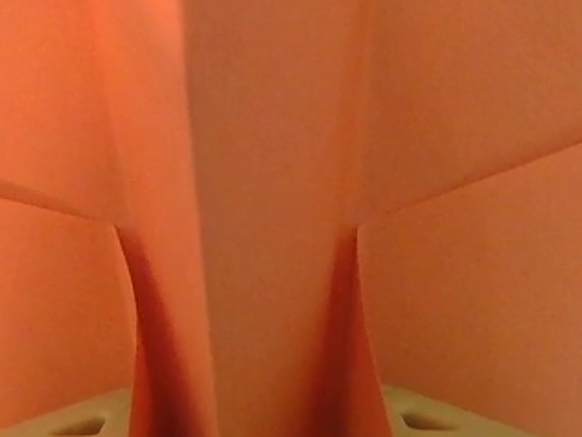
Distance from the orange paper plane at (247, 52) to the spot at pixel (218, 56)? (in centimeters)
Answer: 0.3 cm.
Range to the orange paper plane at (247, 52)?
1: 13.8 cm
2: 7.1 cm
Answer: 2: 7.1 cm
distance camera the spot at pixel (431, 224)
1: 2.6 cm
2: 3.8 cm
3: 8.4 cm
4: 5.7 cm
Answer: 3: 8.4 cm
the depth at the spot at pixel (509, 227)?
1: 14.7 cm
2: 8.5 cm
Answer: 2: 8.5 cm
